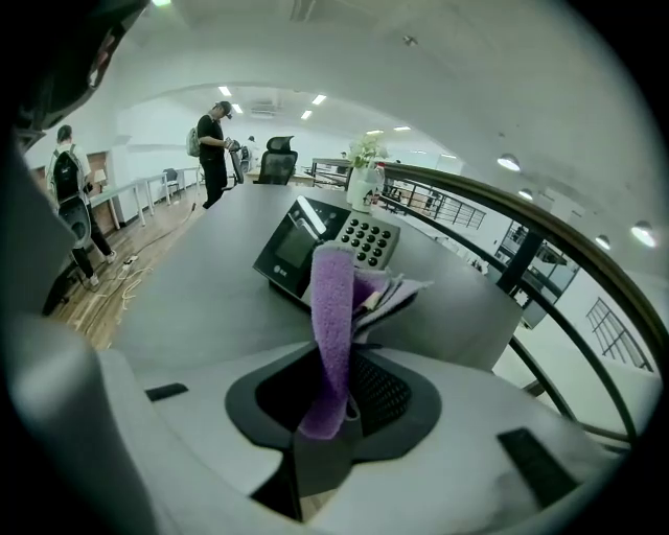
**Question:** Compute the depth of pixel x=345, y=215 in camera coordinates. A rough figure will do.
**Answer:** 8 inches

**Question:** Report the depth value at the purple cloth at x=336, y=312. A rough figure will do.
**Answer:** 4 inches

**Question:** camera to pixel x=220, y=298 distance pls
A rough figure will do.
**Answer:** 7 inches

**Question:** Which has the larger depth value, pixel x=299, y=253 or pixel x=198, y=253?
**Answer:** Pixel x=198, y=253

